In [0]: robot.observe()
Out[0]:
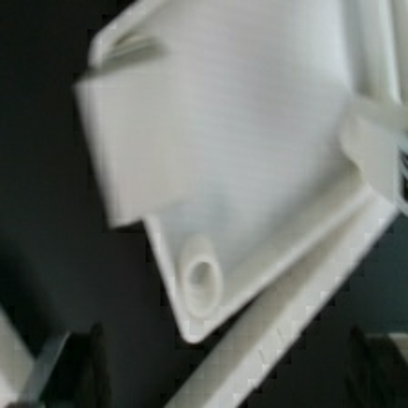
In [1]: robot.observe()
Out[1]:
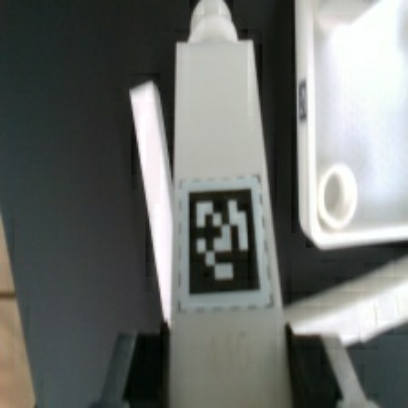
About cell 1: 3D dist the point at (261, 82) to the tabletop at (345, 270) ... 13.4 cm
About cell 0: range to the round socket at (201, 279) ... 24.5 cm
